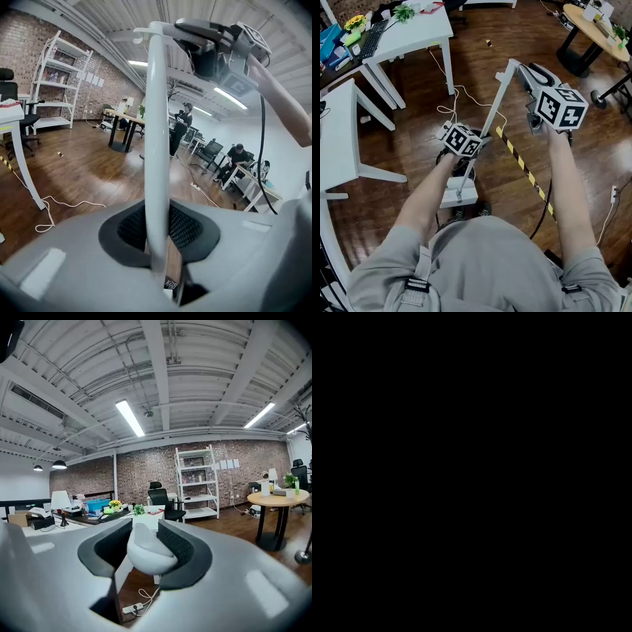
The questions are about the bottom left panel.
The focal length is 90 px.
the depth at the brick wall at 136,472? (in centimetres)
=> 322.2 centimetres
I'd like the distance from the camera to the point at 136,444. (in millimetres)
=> 3242 millimetres
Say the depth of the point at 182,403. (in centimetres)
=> 154.3 centimetres
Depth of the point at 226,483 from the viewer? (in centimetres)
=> 279.7 centimetres
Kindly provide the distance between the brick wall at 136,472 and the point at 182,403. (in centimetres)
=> 248.1 centimetres
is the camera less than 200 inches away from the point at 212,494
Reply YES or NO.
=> YES
